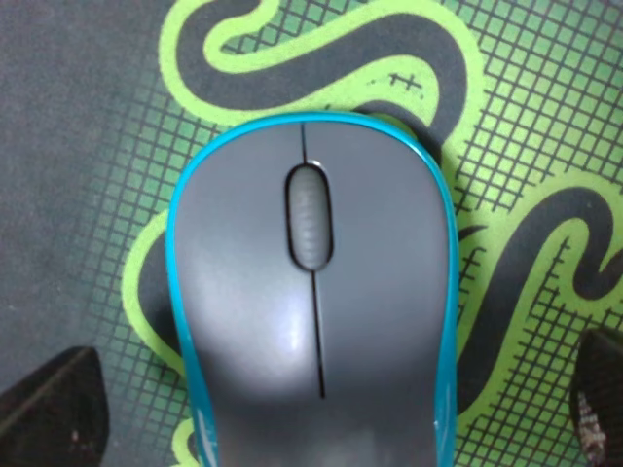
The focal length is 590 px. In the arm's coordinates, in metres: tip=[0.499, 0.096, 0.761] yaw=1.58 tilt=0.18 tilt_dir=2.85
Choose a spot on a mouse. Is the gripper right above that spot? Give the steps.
Mouse: pixel (312, 243)
Where the gripper would land: (332, 380)
Gap right in the picture: about -0.005 m
Gap up in the picture: about 0.033 m
Picture right, in the arm's axes = (cos(yaw), sin(yaw)) = (cos(1.58), sin(1.58)) = (-0.009, 1.000)
Picture up, in the arm's axes = (-sin(yaw), cos(yaw)) = (-1.000, -0.009)
Move = gap right * picture right + gap up * picture up = -0.005 * (-0.009, 1.000) + 0.033 * (-1.000, -0.009) = (-0.033, -0.005) m
New position = tip + move = (0.499, 0.096) + (-0.033, -0.005) = (0.466, 0.091) m
Distance to move = sqrt((-0.033)^2 + (-0.005)^2) = 0.033 m
Lined up (within 0.02 m)? 0.033 >= 0.02, so no
